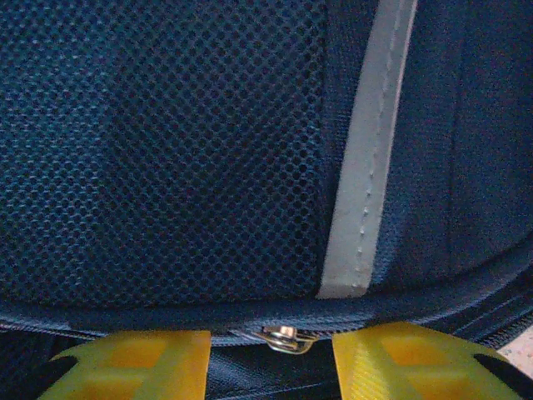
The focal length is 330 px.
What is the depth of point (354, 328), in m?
0.07
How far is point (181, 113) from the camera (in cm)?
7.9
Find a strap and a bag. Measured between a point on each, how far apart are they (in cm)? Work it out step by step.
Strap: pixel (348, 262), depth ≈ 7.6 cm
Bag: pixel (202, 153), depth ≈ 8.0 cm
Difference across the image ≈ 4.3 cm
Depth difference = 8.0 - 7.6 = 0.4 cm
Distance = √(difference across the image² + depth difference²) = √(4.3² + 0.4²) = 4.3 cm
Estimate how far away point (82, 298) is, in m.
0.08
